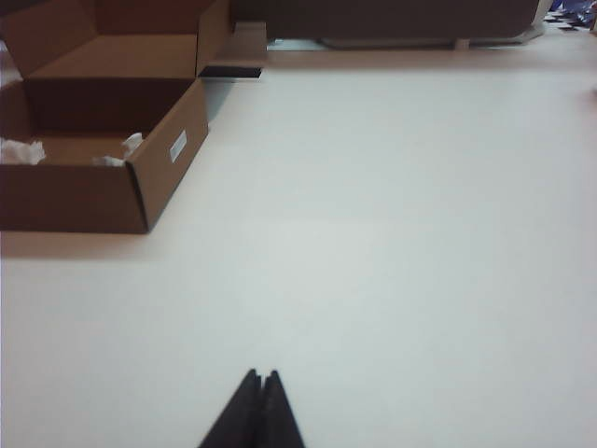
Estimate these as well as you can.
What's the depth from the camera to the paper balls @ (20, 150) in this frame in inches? 14.8
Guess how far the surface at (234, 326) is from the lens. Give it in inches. 10.3
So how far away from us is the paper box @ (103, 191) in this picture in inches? 12.3
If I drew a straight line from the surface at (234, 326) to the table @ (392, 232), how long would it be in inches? 5.6
